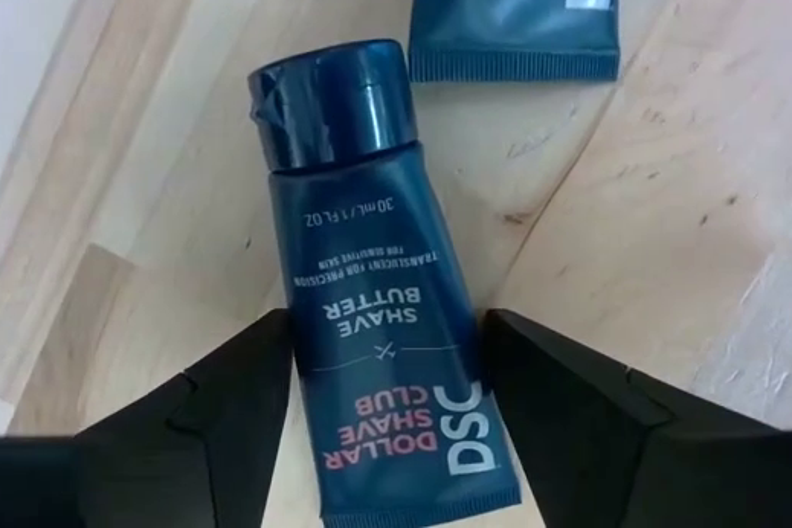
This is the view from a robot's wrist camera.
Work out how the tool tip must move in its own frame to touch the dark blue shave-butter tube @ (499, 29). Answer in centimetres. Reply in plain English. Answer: Estimate: 2 centimeters to the right, 6 centimeters up and 0 centimeters forward.
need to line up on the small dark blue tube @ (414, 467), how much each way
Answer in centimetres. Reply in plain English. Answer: Needs 0 centimeters to the right and 1 centimeter down to point at the small dark blue tube @ (414, 467).
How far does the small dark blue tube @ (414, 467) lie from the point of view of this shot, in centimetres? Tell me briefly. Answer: I'd estimate 9 centimeters.
